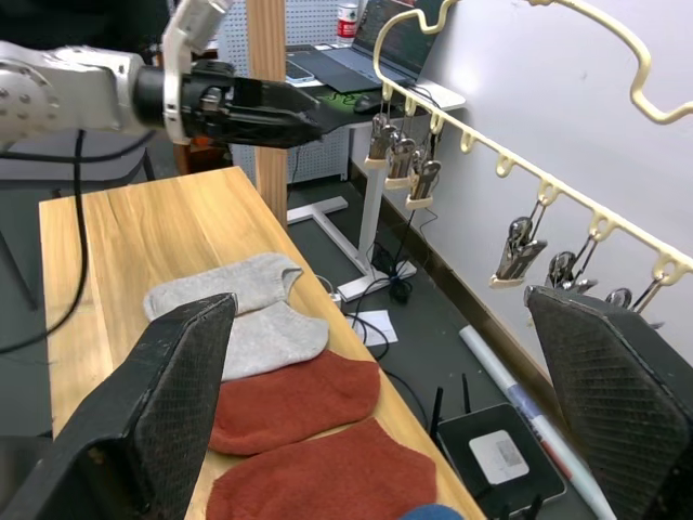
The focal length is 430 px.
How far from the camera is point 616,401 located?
0.072 meters

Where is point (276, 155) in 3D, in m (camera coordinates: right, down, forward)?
(-0.103, -0.147, 0.617)

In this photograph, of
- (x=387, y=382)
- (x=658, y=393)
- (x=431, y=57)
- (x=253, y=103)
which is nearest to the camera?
(x=658, y=393)

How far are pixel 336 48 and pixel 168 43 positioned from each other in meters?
1.136

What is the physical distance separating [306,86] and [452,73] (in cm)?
39.4

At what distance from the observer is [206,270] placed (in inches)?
20.32

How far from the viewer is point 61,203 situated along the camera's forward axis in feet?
1.931

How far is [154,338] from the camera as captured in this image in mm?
76

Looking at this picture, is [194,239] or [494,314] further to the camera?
[494,314]

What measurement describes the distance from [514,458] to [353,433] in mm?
816

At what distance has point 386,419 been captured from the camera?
0.392 metres

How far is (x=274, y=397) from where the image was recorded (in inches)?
15.45

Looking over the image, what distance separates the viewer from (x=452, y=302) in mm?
1429

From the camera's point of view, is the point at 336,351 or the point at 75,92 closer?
the point at 75,92

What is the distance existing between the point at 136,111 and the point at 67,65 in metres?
0.050

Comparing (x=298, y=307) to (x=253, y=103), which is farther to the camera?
(x=298, y=307)

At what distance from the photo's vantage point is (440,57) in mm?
1157

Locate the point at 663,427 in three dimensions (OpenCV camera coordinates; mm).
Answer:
(47, 26, 63)

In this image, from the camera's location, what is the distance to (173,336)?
7.6 cm

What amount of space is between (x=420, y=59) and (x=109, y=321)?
39.92 inches

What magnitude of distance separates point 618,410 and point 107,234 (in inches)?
23.66

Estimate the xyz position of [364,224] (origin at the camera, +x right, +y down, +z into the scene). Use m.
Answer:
(0.055, -0.102, 1.377)

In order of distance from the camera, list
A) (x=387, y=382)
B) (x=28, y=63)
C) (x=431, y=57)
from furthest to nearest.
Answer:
(x=431, y=57) → (x=387, y=382) → (x=28, y=63)
